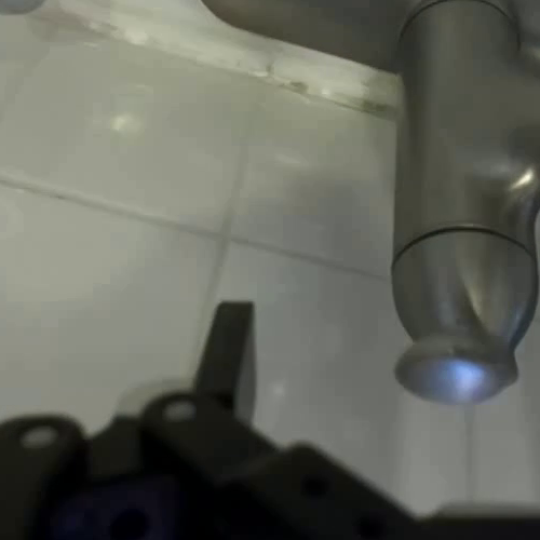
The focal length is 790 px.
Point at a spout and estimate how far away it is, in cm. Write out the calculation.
Location: (463, 271)
Edges: (464, 230), (464, 402)
Size in pixels = 402 - 230 = 172 px
Real size ≈ 5.6 cm
Distance = focal length · real size / size in pixels = 790 · 5.6 / 172 = 25.7 cm
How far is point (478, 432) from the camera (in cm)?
31.4
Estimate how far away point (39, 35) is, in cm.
38.5
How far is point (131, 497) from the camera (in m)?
0.11
